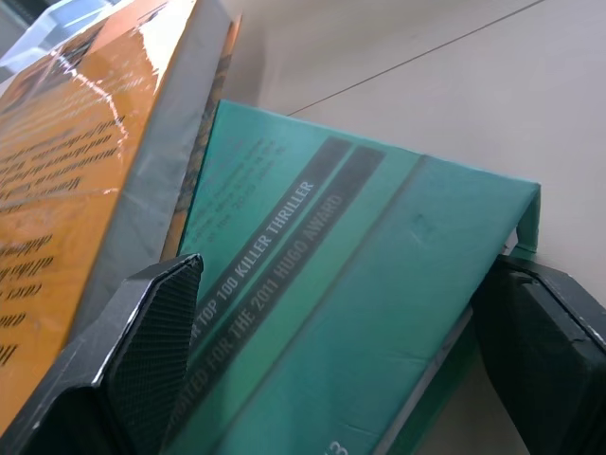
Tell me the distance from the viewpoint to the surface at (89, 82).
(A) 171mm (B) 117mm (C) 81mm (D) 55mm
A
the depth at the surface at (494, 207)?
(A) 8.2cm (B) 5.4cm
A
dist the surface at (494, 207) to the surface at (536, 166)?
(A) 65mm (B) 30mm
B
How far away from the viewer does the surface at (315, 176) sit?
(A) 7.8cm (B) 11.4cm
B
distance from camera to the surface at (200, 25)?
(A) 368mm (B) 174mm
B
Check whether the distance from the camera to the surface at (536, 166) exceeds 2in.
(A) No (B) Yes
B
